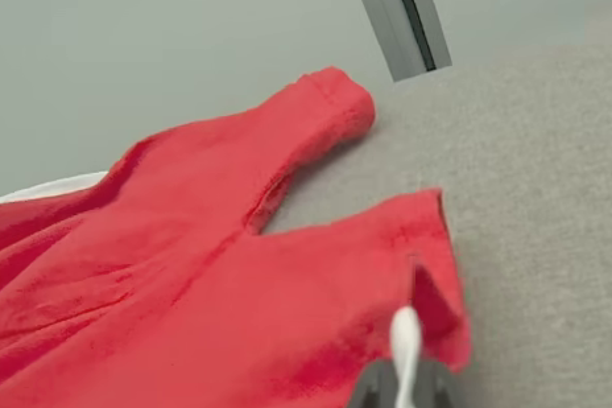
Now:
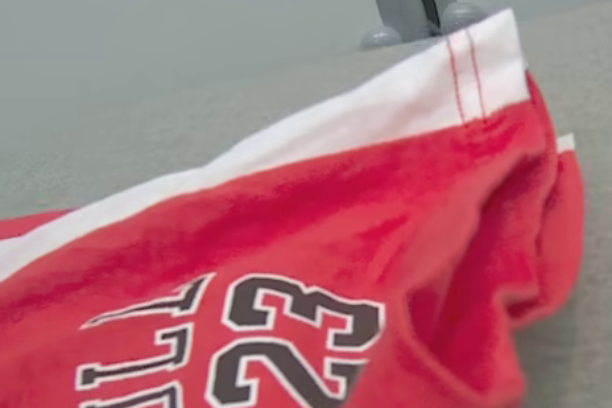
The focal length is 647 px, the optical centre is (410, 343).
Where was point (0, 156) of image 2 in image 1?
hidden
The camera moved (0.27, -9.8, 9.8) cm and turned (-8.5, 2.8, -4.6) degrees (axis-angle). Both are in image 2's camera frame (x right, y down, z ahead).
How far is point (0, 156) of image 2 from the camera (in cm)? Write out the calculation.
In image 1: hidden, so can't triangulate
Depth by eye ~ 30.4 cm
